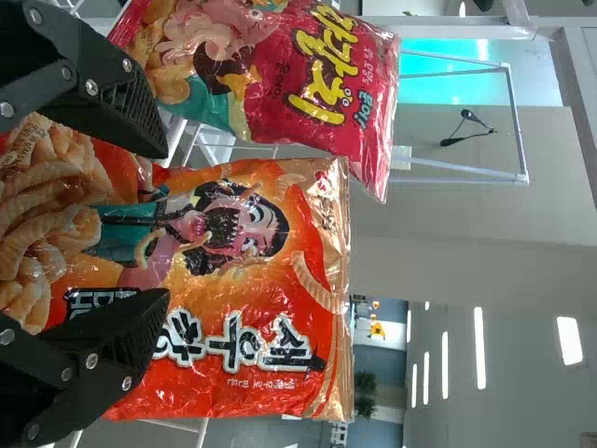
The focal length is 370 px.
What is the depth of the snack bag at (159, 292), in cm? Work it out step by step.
Physical size ≈ 15.5 cm
Edge pixels: (53, 294), (346, 289)
Apparent size = √((346 − 53)² + (294 − 289)²) = 293 px
Distance = focal length × physical size ÷ apparent size = 370 × 15.5 ÷ 293 = 19.6 cm
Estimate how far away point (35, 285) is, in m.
0.162
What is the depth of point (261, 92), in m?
0.261
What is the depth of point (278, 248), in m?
0.210
